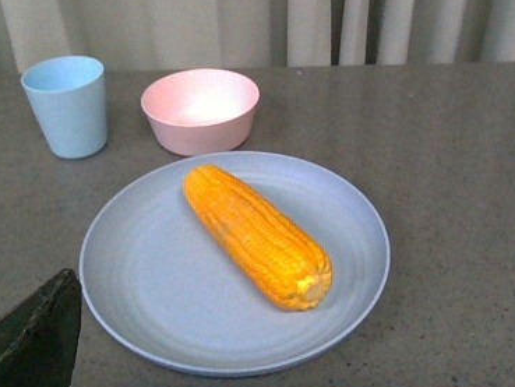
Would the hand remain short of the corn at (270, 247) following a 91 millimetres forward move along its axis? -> yes
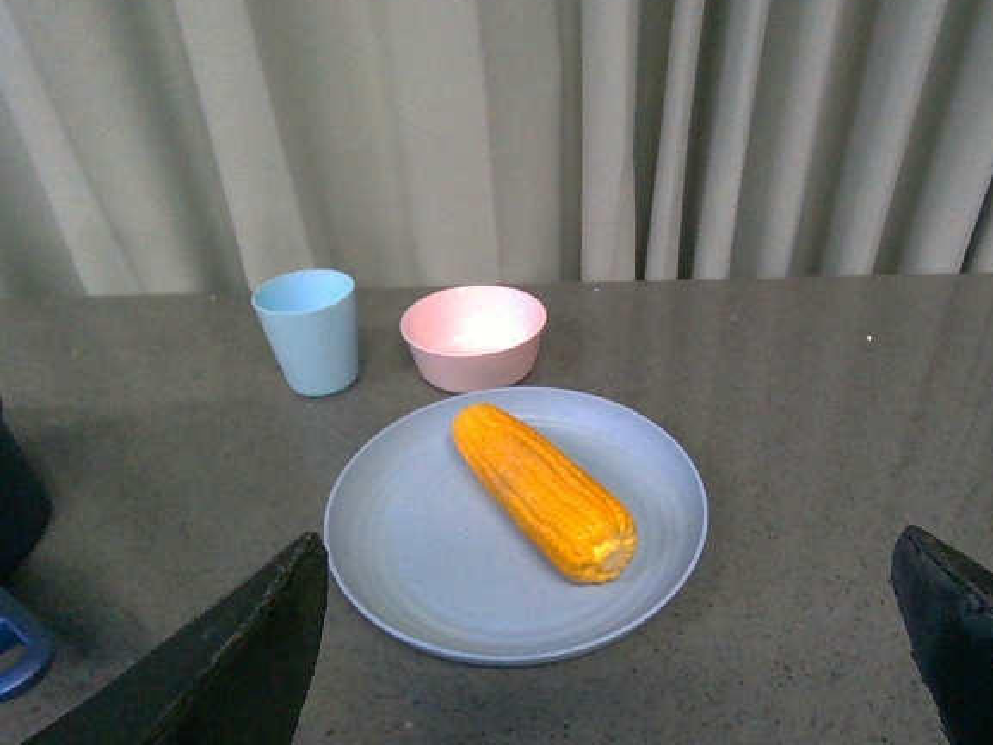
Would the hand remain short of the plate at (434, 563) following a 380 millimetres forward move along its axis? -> no
